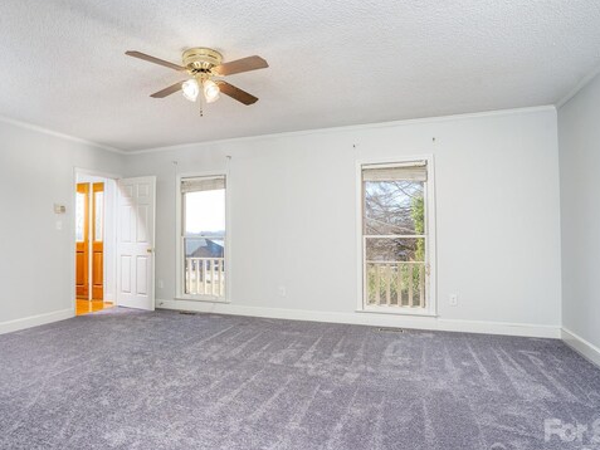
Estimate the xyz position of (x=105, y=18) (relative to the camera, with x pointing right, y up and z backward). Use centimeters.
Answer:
(-126, 134, -222)

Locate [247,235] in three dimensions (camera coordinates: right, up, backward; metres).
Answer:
(-0.78, -0.15, -5.13)

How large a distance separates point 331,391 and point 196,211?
377cm

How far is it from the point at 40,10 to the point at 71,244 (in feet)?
11.8

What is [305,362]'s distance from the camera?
3.21 metres

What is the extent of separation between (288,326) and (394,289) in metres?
1.59

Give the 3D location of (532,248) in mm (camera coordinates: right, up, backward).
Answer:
(2557, -257, -4187)

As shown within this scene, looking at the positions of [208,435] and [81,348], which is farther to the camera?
[81,348]

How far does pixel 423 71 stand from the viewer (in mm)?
3178

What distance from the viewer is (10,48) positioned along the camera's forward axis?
8.18ft

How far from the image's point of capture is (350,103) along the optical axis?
155 inches

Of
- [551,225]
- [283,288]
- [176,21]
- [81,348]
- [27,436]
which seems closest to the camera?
[27,436]

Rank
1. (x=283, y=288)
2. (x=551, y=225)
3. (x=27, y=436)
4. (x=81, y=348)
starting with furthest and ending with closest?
(x=283, y=288), (x=551, y=225), (x=81, y=348), (x=27, y=436)

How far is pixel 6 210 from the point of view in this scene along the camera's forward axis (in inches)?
159

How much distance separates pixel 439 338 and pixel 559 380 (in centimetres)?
120

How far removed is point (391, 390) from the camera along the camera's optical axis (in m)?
2.68

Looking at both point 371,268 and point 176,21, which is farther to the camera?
point 371,268

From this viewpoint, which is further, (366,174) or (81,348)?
(366,174)

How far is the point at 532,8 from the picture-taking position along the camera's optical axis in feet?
7.64

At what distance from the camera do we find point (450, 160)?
14.6 feet

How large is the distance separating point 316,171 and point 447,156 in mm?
1603

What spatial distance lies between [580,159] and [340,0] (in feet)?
9.50

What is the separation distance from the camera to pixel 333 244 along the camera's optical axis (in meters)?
4.77
